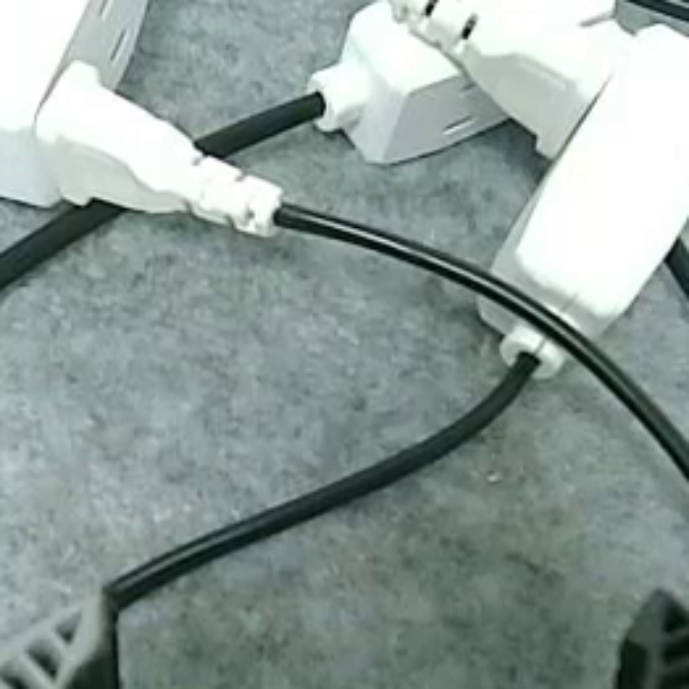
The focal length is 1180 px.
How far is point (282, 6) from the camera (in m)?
0.244
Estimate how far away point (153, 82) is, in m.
0.229
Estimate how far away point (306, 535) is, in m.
0.186
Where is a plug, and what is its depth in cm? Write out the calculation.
Position in the image: (153, 164)
Edge pixels: (41, 108), (222, 226)
Size in the image = √((222 - 41)² + (226 - 108)²) = 216 px
Real size ≈ 3.3 cm
Depth = focal length × real size / size in the image = 1180 × 3.3 / 216 = 18.0 cm
